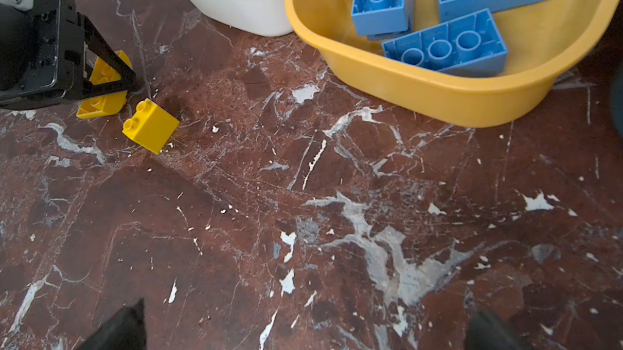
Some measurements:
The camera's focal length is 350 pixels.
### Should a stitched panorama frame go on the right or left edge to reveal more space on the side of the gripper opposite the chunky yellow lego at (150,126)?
Right.

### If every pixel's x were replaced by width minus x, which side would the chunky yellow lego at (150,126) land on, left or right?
Right.

